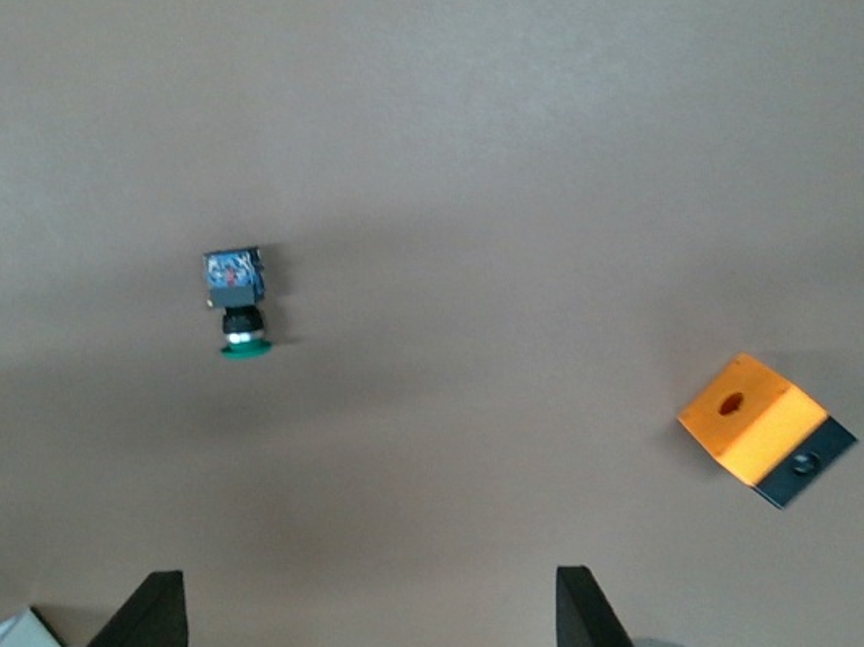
Where in the image can you see the orange cube? It may not be in the frame, in which case answer "skip". -> (763, 426)
